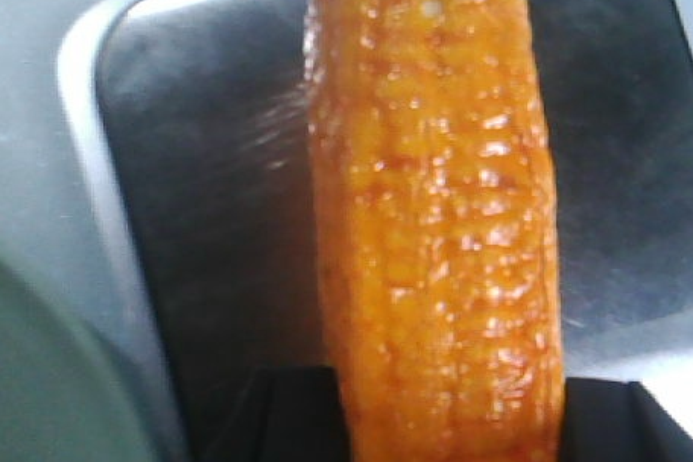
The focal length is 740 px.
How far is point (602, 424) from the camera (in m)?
0.101
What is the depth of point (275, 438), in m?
0.094
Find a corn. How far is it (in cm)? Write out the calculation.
Position in the image: (435, 172)
Edges: (319, 283), (557, 266)
Apparent span = sqrt((557 - 319)**2 + (283 - 266)**2) = 239 px
Actual span ~ 3.3 cm
Depth = focal length * actual span / apparent span = 740 * 3.3 / 239 = 10.2 cm
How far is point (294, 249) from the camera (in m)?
0.150
